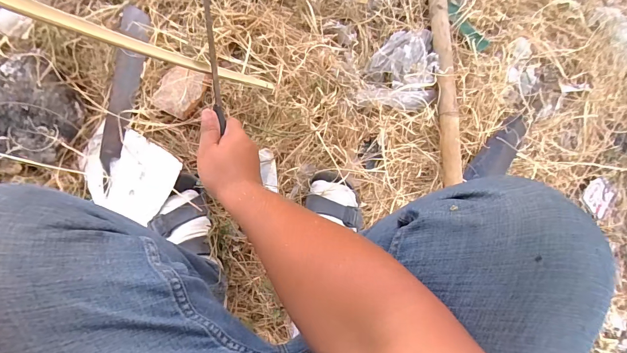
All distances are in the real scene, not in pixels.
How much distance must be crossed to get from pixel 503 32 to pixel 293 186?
0.528 m

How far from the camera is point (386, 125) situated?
0.621m

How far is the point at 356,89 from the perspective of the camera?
62.1 cm

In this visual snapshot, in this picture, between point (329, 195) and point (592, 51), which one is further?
point (592, 51)

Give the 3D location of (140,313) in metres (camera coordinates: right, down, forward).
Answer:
(-0.128, 0.101, 0.245)

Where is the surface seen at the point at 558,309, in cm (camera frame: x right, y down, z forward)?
(18.1, 9.8, 24.5)

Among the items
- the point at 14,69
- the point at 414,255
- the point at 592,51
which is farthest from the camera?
the point at 592,51

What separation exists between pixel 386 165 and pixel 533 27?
16.52 inches

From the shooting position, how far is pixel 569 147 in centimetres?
68.2

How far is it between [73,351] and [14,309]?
4.4cm

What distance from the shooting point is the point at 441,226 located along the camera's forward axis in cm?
28.4

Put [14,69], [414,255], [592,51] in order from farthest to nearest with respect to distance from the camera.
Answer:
[592,51], [14,69], [414,255]

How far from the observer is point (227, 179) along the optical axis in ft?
1.270

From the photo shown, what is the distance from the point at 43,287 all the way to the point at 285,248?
0.170 meters

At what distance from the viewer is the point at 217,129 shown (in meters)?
0.423

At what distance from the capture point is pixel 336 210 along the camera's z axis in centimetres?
60.4

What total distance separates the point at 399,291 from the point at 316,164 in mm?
413

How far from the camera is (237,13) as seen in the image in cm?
62.0

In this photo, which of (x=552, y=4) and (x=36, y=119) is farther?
(x=552, y=4)

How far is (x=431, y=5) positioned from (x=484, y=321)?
60.6 cm

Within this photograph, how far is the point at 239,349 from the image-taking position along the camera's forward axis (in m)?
0.308

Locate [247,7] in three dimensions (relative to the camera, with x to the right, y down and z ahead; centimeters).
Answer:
(-12.3, -31.5, 61.9)
